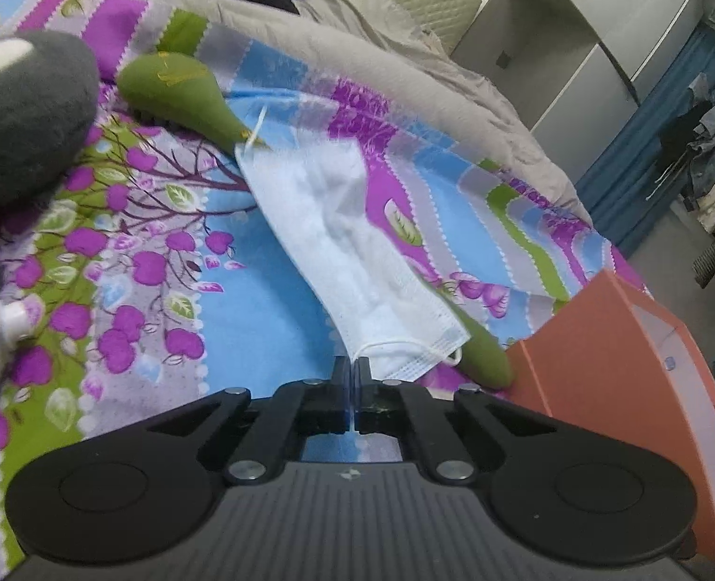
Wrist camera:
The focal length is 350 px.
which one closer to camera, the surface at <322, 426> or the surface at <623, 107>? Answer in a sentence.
That's the surface at <322, 426>.
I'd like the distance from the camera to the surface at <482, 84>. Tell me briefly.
Estimated at 94.6 centimetres.
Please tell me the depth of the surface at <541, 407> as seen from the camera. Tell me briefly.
21.6 centimetres or so.
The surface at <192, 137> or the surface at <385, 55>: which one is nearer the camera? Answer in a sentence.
The surface at <192, 137> is in front.
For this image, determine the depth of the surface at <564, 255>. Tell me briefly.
Roughly 54.0 centimetres from the viewpoint.
